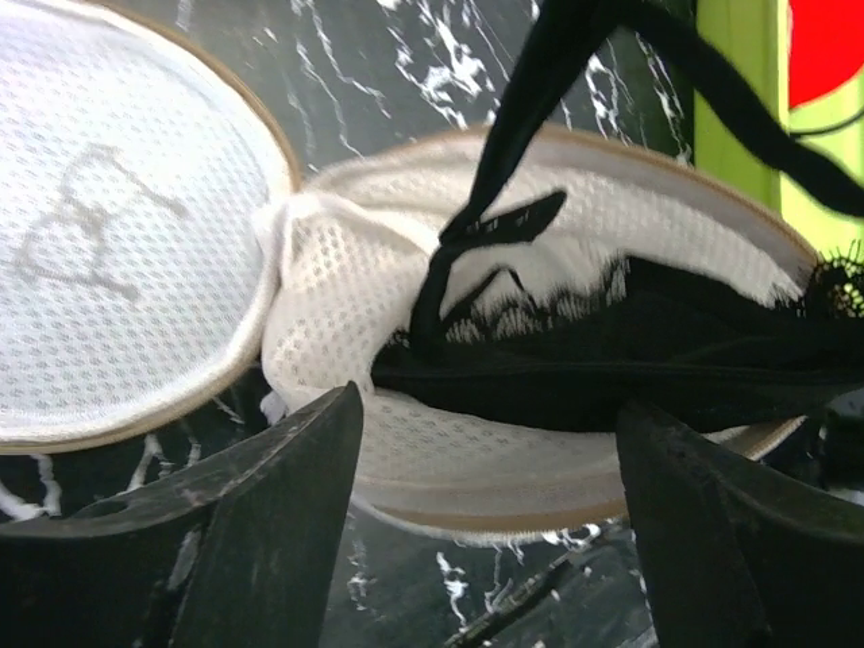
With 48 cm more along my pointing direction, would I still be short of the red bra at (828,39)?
Nope.

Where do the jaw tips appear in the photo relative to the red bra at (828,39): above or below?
Below.

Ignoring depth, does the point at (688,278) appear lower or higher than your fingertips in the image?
Higher.

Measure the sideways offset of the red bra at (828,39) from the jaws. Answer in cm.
24.4 cm right.

